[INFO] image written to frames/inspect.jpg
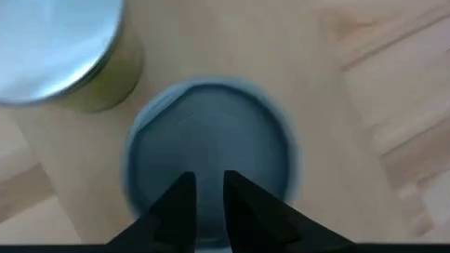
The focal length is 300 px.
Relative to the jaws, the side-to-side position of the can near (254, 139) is 18 mm right.
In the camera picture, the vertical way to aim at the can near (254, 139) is up.
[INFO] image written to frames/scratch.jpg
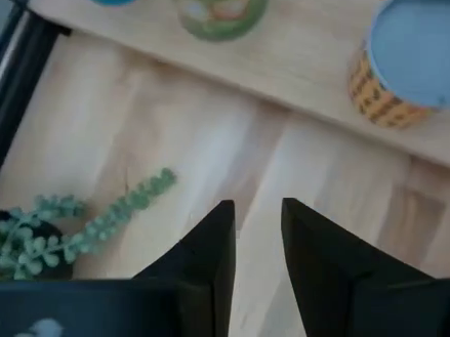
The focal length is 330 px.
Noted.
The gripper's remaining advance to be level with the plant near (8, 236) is 96 mm.
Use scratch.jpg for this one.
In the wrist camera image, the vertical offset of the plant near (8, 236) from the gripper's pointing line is 74 mm down.
